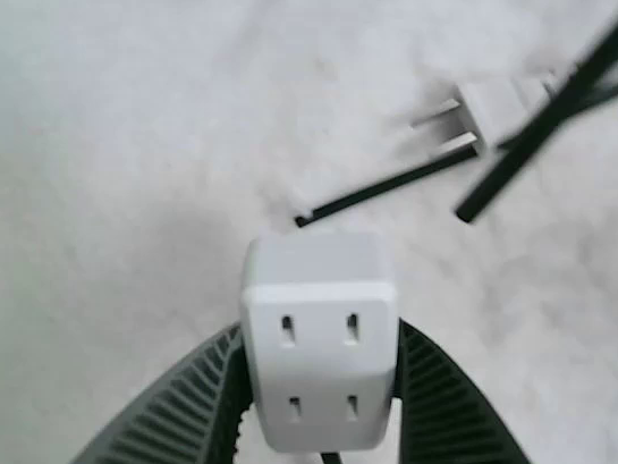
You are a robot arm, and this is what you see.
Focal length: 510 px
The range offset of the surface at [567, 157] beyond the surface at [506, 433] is 7.7 centimeters.
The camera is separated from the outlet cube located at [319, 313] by 9.9 centimeters.
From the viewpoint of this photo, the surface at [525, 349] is 17.5 centimeters away.
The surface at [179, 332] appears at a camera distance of 19.4 centimeters.
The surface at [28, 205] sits 19.5 centimeters from the camera.
